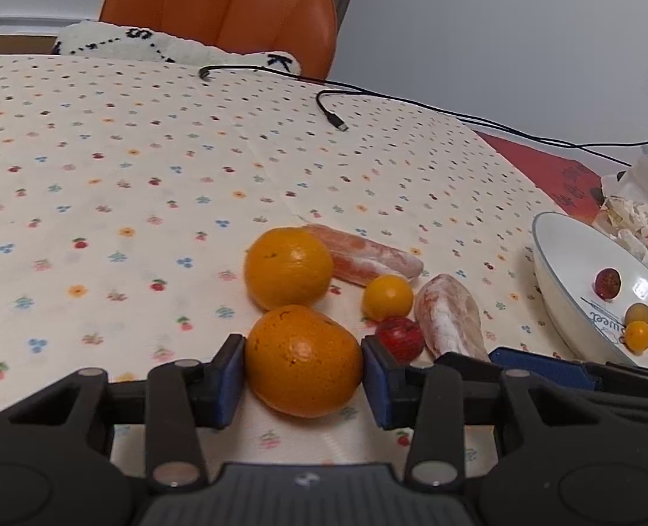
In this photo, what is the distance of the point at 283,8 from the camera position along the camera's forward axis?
0.772 metres

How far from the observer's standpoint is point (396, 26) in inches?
54.83

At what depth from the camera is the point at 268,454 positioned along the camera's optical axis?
0.144 meters

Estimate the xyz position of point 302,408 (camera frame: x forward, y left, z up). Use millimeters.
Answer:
(136, 7, -47)

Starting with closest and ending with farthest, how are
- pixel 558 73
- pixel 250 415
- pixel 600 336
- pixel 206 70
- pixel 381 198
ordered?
pixel 250 415, pixel 600 336, pixel 381 198, pixel 206 70, pixel 558 73

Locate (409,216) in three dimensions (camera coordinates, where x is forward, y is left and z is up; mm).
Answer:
(323, -64, 35)

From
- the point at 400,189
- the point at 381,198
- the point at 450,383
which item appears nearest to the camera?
the point at 450,383

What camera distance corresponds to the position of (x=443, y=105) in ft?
4.091

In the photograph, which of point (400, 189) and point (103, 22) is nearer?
point (400, 189)

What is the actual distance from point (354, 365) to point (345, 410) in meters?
0.041

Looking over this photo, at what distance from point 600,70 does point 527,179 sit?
1.945 feet

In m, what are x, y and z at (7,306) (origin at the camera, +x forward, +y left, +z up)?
(0.144, 0.127, -0.019)

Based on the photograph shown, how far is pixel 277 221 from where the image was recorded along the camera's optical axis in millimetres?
256

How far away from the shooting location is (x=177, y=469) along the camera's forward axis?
6.2 cm

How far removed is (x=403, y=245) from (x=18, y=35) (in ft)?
4.984

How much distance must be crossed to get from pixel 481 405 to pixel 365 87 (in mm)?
1614

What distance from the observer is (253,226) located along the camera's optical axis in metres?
0.245

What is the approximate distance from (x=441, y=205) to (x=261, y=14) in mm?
655

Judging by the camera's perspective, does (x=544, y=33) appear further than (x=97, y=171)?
Yes

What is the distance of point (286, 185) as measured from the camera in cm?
29.3

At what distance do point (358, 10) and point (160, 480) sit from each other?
183.7 cm

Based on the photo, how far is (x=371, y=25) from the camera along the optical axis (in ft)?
4.938

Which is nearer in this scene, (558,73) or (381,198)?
(381,198)
